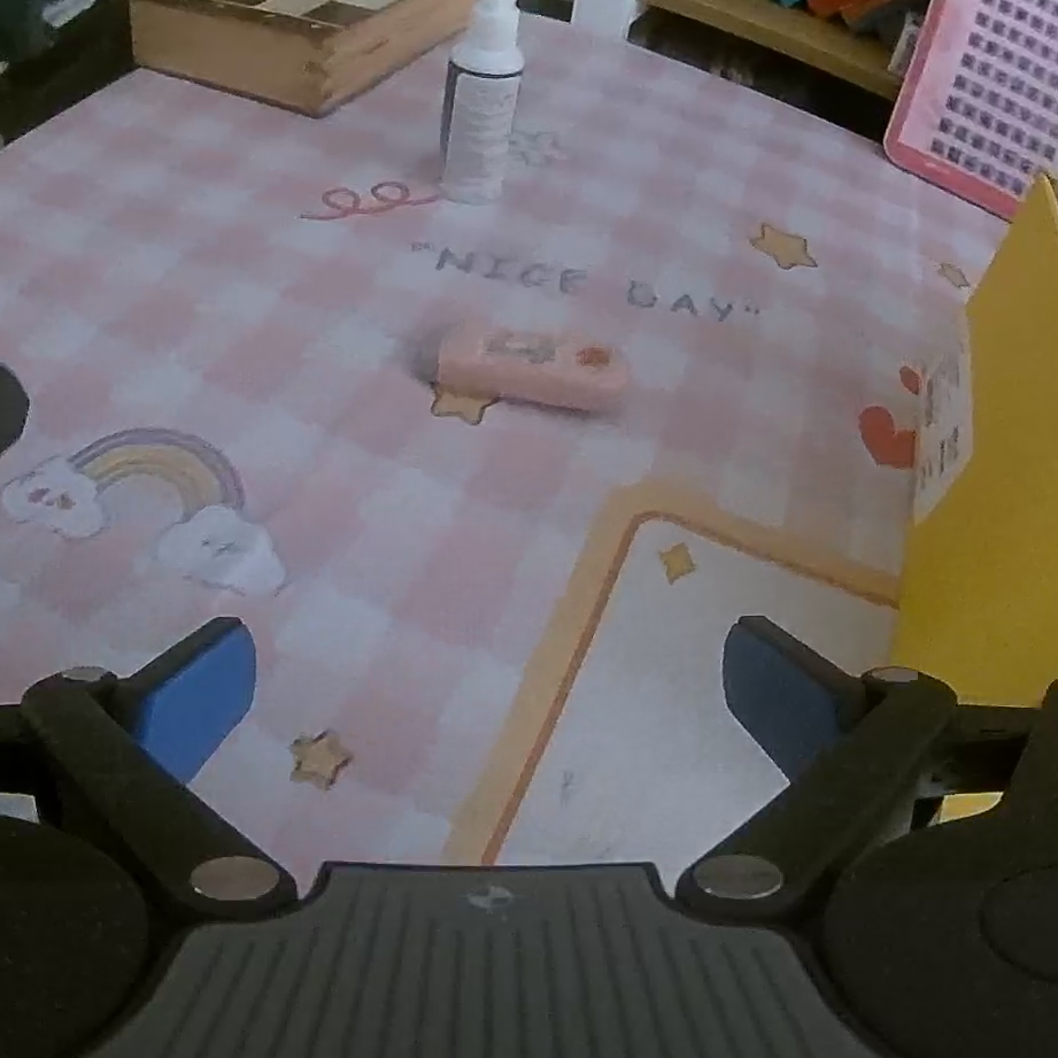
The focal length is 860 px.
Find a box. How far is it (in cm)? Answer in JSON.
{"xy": [1014, 601], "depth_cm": 18.3}
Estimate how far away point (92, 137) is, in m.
0.407
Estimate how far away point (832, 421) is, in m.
0.329
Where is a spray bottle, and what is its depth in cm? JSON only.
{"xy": [485, 67], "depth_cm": 34.4}
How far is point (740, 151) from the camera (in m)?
0.471
